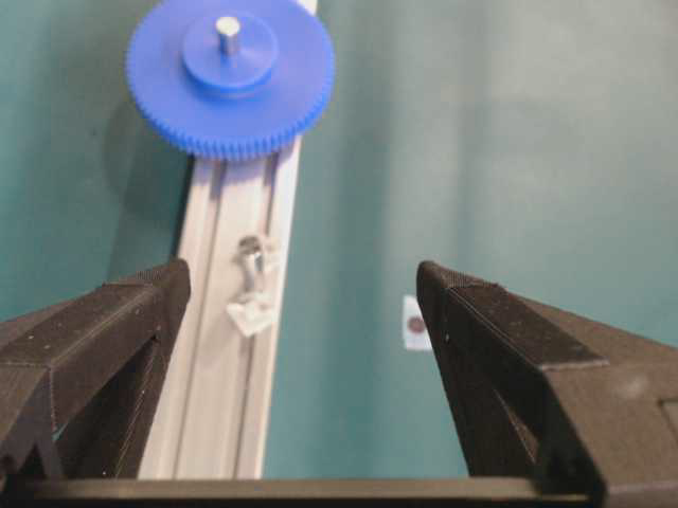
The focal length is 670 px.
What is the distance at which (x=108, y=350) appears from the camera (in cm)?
11.3

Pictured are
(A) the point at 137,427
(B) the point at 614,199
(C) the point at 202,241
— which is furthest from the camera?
(B) the point at 614,199

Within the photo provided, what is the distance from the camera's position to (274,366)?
0.386 metres

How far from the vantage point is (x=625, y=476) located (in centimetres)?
8.7

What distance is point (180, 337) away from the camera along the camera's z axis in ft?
1.191

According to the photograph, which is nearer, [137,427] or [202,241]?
[137,427]

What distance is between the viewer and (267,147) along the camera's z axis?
38.6 cm

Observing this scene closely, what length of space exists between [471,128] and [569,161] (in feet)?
0.228

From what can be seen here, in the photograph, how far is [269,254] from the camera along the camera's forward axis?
37.3cm

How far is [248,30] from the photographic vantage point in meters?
0.391

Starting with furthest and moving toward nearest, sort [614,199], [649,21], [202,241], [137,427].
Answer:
[649,21]
[614,199]
[202,241]
[137,427]

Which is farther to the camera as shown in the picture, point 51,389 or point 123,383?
point 123,383

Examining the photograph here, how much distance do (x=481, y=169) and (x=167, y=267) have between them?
33.2cm

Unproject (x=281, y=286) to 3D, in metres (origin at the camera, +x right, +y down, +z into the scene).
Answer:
(-0.026, 0.021, 0.385)

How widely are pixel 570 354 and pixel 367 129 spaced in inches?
14.52

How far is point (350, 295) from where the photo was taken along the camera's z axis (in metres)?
0.404

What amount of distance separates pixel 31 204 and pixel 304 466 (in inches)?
9.00

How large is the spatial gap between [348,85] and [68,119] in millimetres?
190

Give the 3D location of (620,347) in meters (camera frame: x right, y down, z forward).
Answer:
(0.045, 0.015, 0.103)

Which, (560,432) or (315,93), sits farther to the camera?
(315,93)

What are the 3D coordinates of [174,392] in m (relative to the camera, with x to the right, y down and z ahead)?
(-0.079, 0.075, 0.351)

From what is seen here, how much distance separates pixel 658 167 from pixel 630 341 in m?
0.406

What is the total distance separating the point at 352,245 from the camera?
1.369ft
